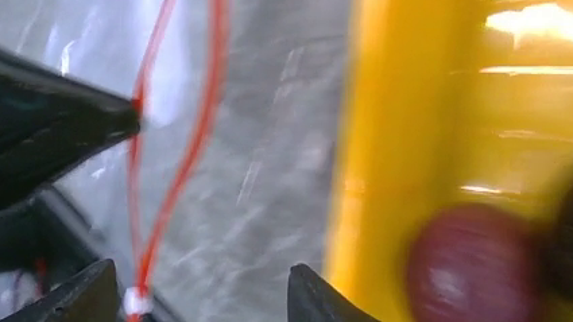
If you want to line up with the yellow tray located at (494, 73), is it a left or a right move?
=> I'd say right.
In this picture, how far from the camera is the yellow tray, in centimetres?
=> 22.6 cm, roughly.
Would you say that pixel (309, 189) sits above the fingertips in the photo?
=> Yes.
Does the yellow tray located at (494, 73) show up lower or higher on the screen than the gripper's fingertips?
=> The yellow tray located at (494, 73) is higher in the photo.
